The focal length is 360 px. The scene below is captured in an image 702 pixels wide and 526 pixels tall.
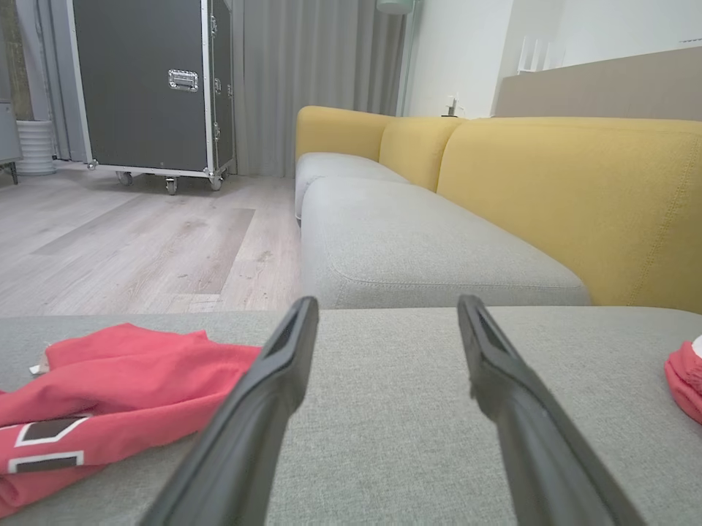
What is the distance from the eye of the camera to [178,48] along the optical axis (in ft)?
7.02

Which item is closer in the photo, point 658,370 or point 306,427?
point 306,427

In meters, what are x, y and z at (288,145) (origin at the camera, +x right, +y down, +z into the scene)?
(-0.569, -1.087, 3.441)

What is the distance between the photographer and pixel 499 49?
1715 mm

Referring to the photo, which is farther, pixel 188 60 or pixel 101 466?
pixel 188 60

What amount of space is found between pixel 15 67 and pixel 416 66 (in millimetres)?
2735

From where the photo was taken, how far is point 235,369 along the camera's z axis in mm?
245

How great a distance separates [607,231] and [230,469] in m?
0.87

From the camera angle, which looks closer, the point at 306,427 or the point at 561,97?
the point at 306,427

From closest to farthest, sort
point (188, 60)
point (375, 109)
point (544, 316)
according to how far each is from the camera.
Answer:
point (544, 316)
point (188, 60)
point (375, 109)

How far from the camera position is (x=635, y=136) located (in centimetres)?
69.7

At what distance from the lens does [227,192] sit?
262.6cm

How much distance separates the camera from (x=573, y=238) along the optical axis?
31.56 inches

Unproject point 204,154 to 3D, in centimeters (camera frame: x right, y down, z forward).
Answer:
(-91.4, -68.1, 236.6)

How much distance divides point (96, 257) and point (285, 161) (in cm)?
231.3

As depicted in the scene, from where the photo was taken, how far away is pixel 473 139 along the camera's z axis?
135.8 cm

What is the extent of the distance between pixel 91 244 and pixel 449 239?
1.48 m

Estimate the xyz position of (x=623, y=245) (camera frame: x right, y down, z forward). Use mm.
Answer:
(556, -36, 675)

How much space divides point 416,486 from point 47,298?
130.7 centimetres

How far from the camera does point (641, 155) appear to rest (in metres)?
0.66

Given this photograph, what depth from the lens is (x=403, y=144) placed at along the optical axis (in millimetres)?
2132

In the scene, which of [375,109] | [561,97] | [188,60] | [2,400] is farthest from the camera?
[375,109]

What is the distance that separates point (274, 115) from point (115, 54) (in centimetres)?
141.2
